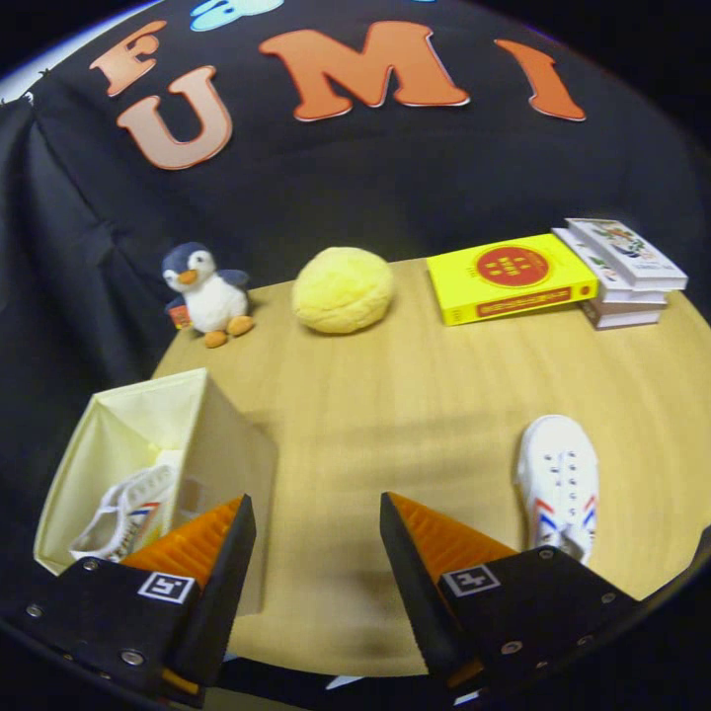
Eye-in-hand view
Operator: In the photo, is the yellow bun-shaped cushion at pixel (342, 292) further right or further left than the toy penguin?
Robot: right
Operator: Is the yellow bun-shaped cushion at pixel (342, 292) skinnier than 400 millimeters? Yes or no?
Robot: yes
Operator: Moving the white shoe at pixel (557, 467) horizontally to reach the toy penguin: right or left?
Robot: left
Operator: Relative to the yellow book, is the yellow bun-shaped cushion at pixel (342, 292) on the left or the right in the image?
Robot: left
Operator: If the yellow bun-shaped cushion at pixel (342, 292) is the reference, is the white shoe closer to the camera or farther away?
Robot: closer
